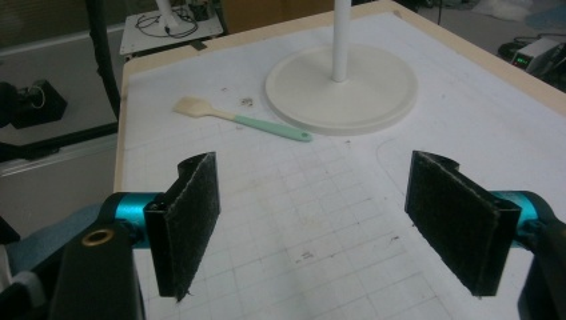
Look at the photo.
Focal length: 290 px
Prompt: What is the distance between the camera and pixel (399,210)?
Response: Looks like 27.1 cm.

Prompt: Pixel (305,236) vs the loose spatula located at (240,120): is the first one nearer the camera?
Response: yes

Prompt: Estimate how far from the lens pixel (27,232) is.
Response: It's 105.0 cm away.

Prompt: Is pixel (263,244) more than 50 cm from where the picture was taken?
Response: no

